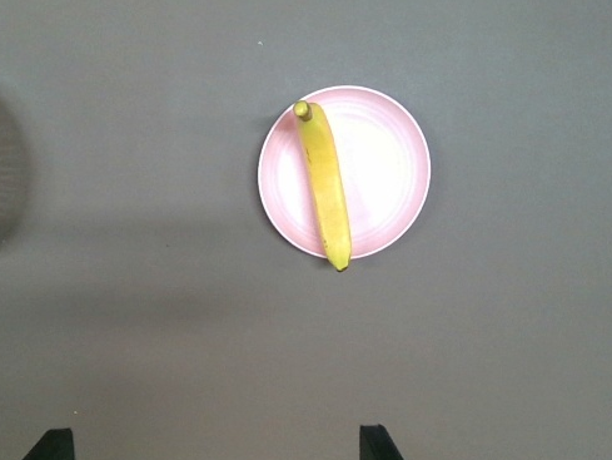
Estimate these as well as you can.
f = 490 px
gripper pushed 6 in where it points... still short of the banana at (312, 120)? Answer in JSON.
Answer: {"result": true}
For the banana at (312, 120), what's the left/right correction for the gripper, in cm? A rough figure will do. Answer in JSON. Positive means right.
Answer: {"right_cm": 8}
